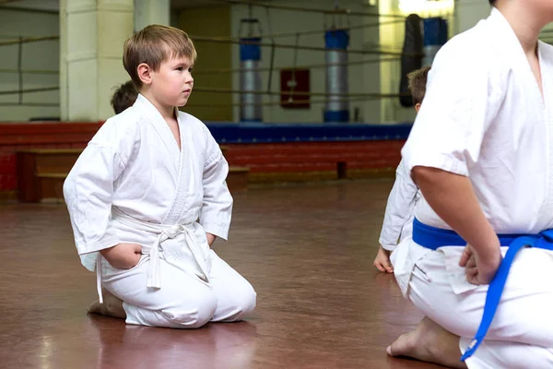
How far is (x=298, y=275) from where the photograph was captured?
3.15 meters

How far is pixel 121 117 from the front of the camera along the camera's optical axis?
2410 mm

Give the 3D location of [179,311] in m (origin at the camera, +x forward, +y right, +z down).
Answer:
(2.28, -0.25, 0.33)

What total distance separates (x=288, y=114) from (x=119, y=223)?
14.0m

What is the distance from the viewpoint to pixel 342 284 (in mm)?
2955

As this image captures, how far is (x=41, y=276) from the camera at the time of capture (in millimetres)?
3189

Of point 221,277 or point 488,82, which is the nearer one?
point 488,82

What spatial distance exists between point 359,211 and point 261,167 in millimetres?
3176

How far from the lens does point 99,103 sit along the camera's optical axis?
7348mm

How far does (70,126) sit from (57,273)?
13.4 feet

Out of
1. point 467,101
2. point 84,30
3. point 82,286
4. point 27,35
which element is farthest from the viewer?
point 27,35

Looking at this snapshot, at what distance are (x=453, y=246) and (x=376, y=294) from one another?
3.73 feet

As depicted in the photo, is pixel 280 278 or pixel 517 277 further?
pixel 280 278

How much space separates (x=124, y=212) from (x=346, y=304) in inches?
28.0

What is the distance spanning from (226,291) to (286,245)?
167cm

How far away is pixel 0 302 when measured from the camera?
2670 millimetres

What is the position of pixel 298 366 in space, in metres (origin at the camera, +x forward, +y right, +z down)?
(1.86, 0.05, 0.39)

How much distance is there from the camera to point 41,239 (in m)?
4.36

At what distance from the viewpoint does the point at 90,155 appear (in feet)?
7.55

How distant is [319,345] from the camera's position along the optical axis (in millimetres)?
2062

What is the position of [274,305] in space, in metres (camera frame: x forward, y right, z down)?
(2.59, -0.01, 0.36)

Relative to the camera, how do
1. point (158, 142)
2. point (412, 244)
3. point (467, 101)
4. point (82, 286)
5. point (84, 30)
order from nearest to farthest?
point (467, 101)
point (412, 244)
point (158, 142)
point (82, 286)
point (84, 30)

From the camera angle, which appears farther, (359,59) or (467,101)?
(359,59)
